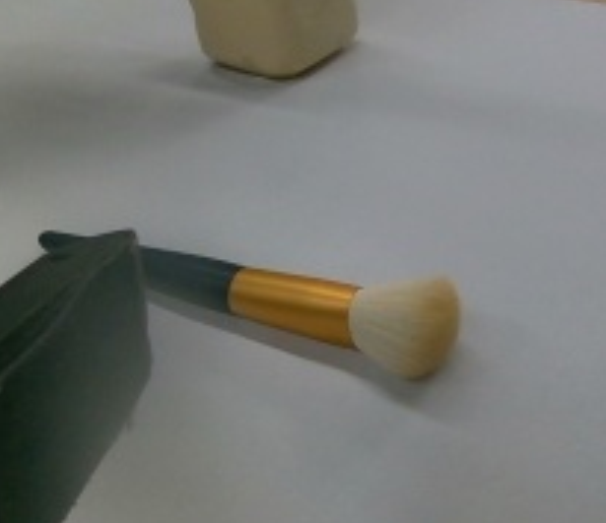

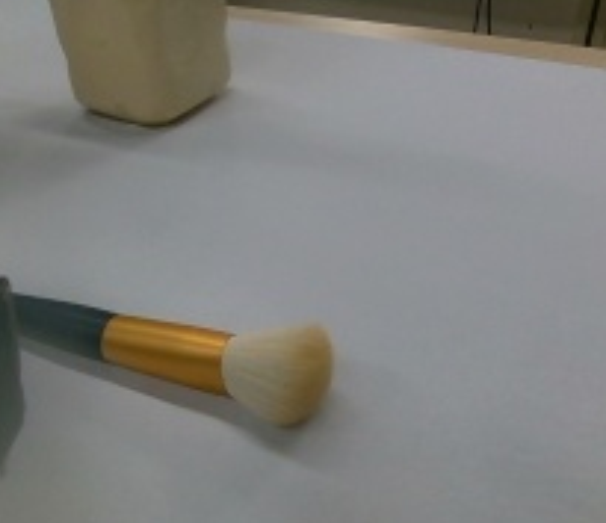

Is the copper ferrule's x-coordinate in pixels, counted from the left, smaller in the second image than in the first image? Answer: yes
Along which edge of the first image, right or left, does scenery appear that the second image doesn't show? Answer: left
